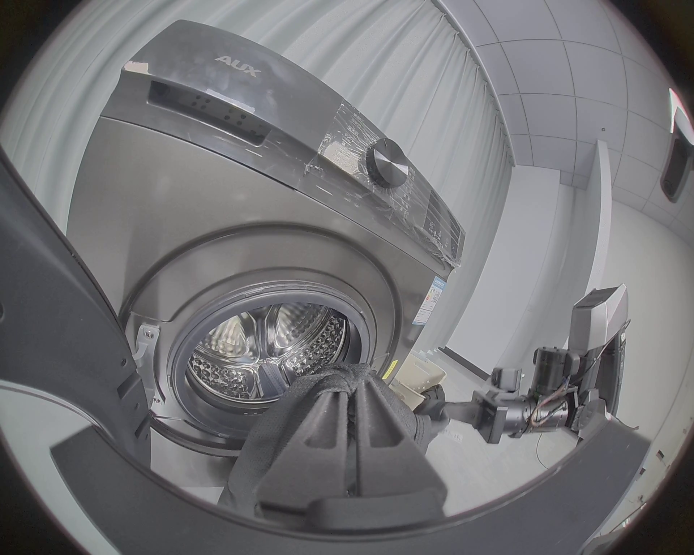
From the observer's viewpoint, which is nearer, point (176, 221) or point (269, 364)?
point (176, 221)

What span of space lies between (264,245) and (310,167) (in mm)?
92

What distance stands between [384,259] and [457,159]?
4.784 feet

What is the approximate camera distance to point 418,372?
0.91 metres

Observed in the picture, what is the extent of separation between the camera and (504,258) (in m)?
1.95

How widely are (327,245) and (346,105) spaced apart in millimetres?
168

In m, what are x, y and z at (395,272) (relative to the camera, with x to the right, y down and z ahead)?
(0.079, -0.007, 0.295)

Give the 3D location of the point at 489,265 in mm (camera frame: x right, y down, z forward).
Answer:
(1849, -150, 2071)

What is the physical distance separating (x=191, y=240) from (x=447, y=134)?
5.047 ft

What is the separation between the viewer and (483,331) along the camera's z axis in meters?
1.96

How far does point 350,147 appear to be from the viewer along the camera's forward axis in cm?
17.9

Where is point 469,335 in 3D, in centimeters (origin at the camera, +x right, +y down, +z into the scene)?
(156.2, 75.3, 206.7)

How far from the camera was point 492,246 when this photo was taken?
2.08 metres

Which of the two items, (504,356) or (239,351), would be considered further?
(504,356)

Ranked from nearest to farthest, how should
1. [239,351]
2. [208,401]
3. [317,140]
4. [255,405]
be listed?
[317,140] → [208,401] → [255,405] → [239,351]

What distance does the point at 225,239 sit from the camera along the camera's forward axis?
160mm

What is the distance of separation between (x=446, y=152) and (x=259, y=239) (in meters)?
1.43

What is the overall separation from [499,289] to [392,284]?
2.46m

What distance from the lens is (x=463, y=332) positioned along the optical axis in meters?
2.13

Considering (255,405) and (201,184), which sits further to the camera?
(255,405)

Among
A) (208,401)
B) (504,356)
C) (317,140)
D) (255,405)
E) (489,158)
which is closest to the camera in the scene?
(317,140)

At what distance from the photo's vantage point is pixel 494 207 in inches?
70.75

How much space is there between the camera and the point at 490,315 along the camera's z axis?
6.385 ft
